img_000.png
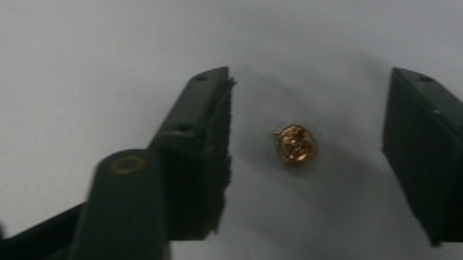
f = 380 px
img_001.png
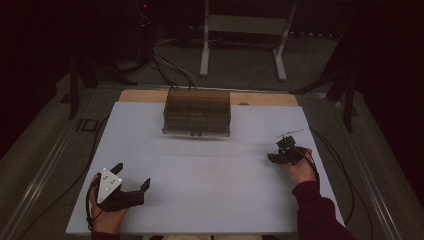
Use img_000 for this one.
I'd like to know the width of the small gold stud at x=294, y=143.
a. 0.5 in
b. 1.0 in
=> a
